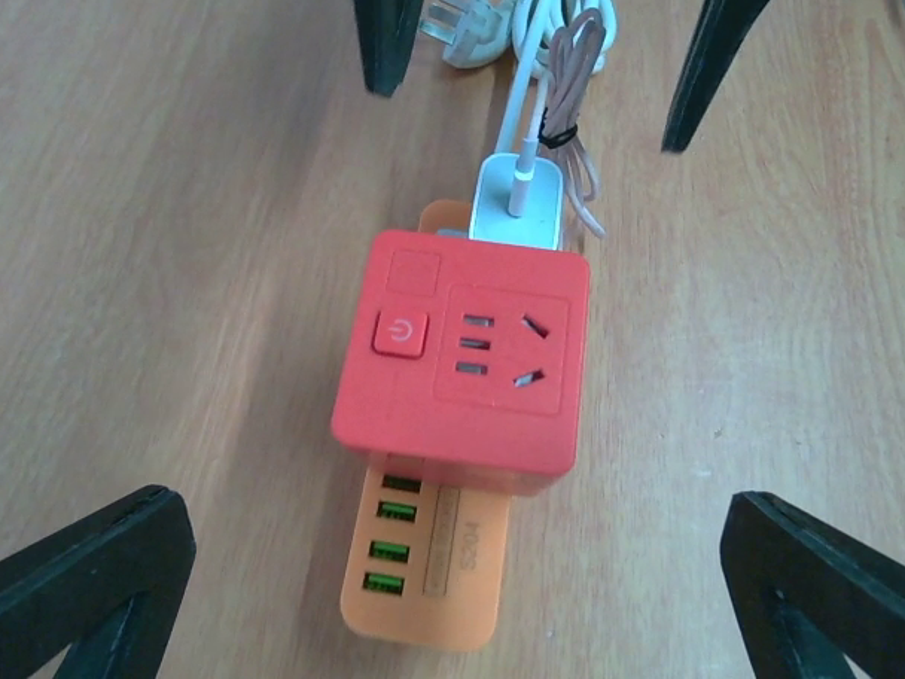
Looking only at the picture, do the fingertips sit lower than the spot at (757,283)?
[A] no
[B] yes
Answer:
B
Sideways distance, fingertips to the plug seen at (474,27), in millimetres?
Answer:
right by 5mm
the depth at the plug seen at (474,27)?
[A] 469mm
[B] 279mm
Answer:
B
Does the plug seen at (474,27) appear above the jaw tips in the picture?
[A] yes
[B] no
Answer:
A
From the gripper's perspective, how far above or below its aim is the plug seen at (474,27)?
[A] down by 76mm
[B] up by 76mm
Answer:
B
